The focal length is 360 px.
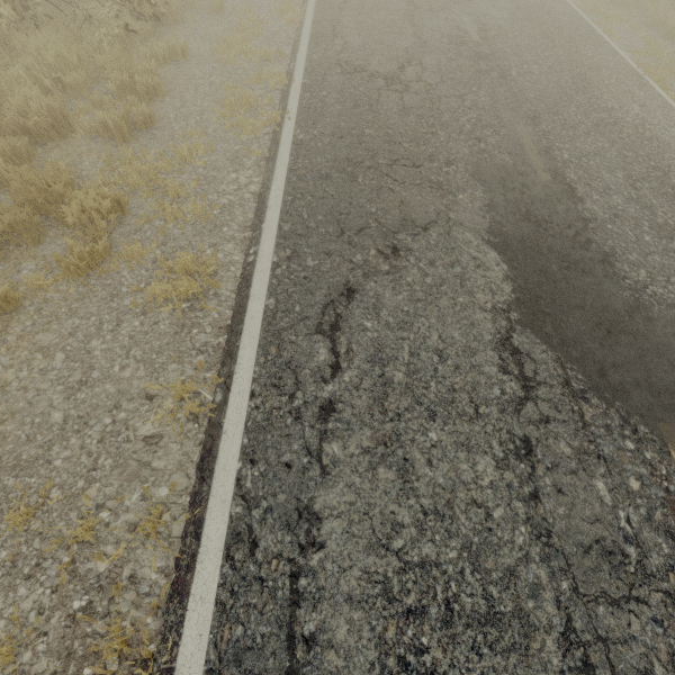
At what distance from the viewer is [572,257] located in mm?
4185

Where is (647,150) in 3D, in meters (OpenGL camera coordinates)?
(4.94, 2.99, -5.85)

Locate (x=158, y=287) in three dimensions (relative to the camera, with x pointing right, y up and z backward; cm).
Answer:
(-181, 50, -361)

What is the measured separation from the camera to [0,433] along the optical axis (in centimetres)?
285

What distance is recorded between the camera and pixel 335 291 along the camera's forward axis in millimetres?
3698

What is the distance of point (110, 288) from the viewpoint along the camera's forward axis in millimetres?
3740

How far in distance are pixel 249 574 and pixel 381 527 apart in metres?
0.94

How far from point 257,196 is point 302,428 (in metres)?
3.23

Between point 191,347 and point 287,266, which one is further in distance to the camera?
point 287,266

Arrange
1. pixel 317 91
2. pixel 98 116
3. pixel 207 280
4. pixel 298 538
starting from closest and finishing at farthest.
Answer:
1. pixel 298 538
2. pixel 207 280
3. pixel 98 116
4. pixel 317 91

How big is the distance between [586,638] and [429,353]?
2157 millimetres

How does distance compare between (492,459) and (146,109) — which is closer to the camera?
(492,459)

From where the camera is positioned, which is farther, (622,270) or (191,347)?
(622,270)

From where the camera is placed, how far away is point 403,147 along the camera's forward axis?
5263 millimetres

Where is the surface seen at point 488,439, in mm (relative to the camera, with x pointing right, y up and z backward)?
(1217, -821, -2906)

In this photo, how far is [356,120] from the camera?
18.5 feet

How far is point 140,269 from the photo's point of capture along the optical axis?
392cm

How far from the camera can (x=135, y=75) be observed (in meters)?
5.68

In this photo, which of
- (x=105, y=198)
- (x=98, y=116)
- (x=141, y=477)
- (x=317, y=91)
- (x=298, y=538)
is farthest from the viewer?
(x=317, y=91)

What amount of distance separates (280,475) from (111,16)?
8.88 m

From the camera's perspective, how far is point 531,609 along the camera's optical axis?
7.54ft

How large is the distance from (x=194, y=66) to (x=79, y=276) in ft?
17.2

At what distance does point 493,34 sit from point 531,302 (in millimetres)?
7853
